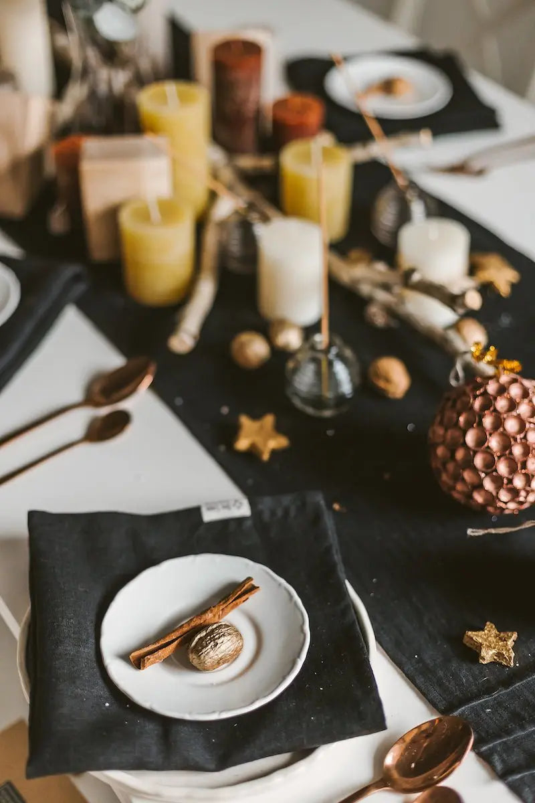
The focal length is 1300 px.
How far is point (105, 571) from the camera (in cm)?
96.3
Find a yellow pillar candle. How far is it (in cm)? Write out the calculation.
Position in the image: (180, 132)
Endpoints: (166, 81), (201, 213)
Apparent size = √((201 - 166)² + (213 - 81)²) = 137 px
True size ≈ 14.0 cm
Distance from the camera = focal length × true size / apparent size = 1300 × 14.0 / 137 = 132.8 cm
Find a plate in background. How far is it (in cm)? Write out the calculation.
Position in the image: (385, 68)
Endpoints: (326, 79), (453, 92)
Apparent size = √((453 - 326)² + (92 - 79)²) = 128 px
True size ≈ 15.7 cm
Distance from the camera = focal length × true size / apparent size = 1300 × 15.7 / 128 = 159.5 cm
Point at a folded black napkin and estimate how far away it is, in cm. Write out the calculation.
Position in the image: (150, 736)
Endpoints: (32, 647), (359, 633)
Apparent size = √((359 - 32)² + (647 - 633)²) = 327 px
True size ≈ 22.9 cm
Distance from the camera = focal length × true size / apparent size = 1300 × 22.9 / 327 = 91.0 cm
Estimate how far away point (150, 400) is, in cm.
115.1
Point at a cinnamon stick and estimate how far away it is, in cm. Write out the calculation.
Position in the image: (192, 626)
Endpoints: (133, 664), (255, 585)
Apparent size = √((255 - 133)² + (664 - 585)²) = 145 px
True size ≈ 10.2 cm
Distance from the camera = focal length × true size / apparent size = 1300 × 10.2 / 145 = 91.4 cm
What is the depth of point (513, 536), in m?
1.035
